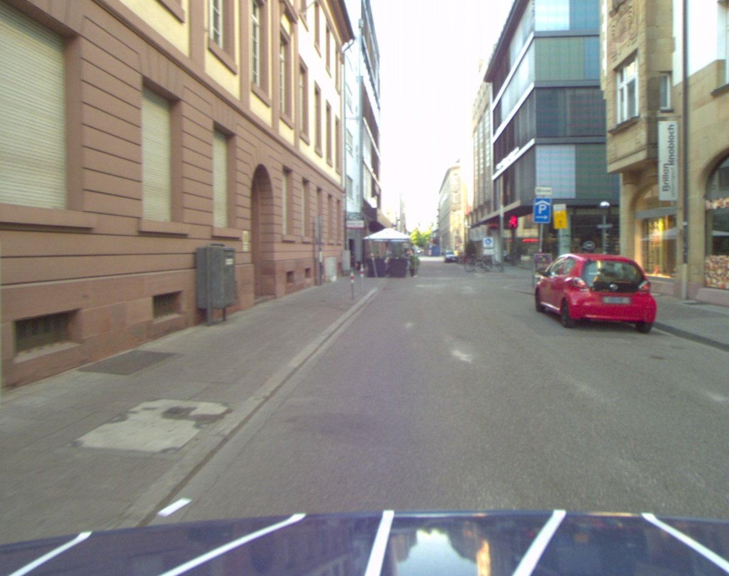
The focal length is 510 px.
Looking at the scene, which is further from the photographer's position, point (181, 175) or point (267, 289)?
point (267, 289)

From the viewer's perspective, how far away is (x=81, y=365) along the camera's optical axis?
20.9 ft

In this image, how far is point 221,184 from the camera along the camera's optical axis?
11.3 meters

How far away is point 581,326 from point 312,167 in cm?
1293

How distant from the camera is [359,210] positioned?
3591cm

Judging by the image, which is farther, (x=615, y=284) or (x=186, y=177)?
(x=615, y=284)

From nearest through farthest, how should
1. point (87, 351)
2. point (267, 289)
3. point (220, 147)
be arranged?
point (87, 351)
point (220, 147)
point (267, 289)

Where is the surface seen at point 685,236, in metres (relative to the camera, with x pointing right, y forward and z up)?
(8.54, 12.87, 1.38)

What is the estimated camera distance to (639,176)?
15502 millimetres

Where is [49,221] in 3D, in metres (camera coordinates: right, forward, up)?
(-3.71, 6.16, 0.80)

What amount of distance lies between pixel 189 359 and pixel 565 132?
27264mm

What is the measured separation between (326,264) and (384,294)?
4.66 metres

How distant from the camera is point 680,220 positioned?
13.3 metres

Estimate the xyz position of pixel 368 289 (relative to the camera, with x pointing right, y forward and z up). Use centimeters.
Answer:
(24, 2035, -3)

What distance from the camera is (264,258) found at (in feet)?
48.4

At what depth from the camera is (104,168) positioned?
6736 millimetres

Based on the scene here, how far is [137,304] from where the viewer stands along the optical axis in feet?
24.8

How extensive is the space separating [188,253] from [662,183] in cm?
1207

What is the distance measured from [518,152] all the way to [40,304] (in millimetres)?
32871

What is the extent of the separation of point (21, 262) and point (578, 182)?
28.4 m

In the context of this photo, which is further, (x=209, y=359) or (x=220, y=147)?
(x=220, y=147)

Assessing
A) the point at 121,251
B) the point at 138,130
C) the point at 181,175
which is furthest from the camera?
the point at 181,175

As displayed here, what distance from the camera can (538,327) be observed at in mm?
10206
